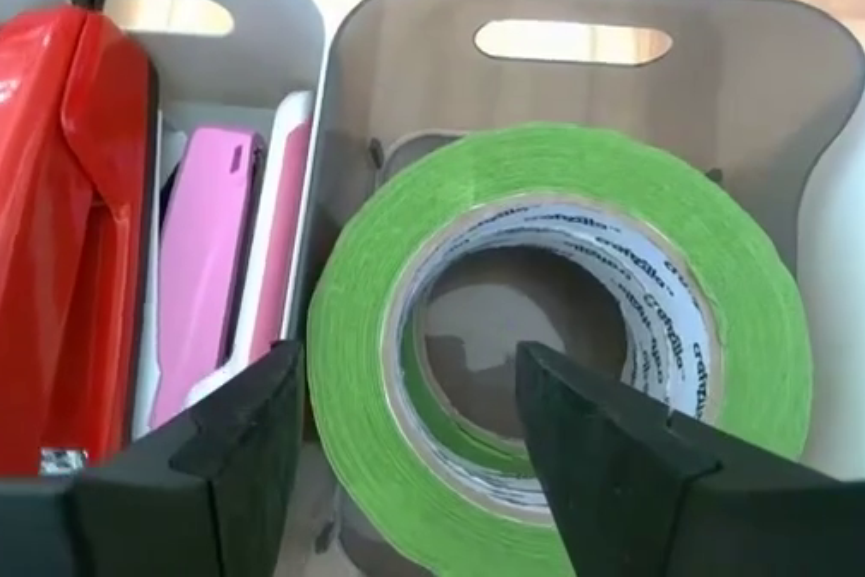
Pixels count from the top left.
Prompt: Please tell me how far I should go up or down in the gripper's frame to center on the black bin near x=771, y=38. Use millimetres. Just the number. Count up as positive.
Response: 65

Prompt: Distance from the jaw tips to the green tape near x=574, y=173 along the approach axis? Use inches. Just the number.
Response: 1.7

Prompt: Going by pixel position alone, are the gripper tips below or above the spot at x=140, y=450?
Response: above

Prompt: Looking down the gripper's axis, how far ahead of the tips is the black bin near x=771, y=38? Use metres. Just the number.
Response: 0.067

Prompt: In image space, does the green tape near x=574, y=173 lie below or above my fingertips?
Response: above

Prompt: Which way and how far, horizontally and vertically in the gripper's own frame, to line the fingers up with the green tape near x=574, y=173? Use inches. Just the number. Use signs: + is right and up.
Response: 1.7, 1.2

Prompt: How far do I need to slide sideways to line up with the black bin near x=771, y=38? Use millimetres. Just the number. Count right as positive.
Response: 101

